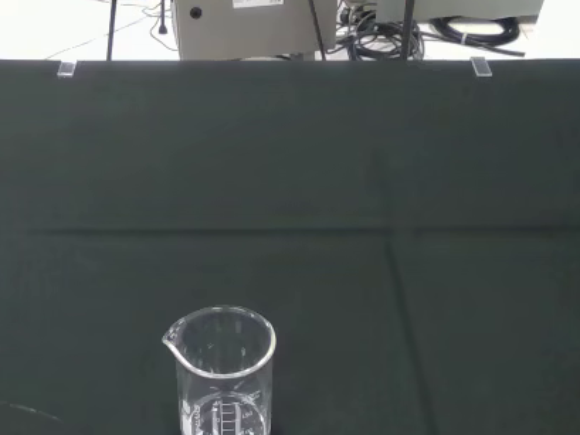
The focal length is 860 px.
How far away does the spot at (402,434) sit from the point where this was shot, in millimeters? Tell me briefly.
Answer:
The scene depth at the spot at (402,434) is 620mm.
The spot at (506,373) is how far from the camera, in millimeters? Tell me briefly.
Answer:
The spot at (506,373) appears at a camera distance of 671mm.
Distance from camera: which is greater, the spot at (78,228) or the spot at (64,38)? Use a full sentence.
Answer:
From the camera's viewpoint, the farther of the spot at (78,228) and the spot at (64,38) is the spot at (64,38).
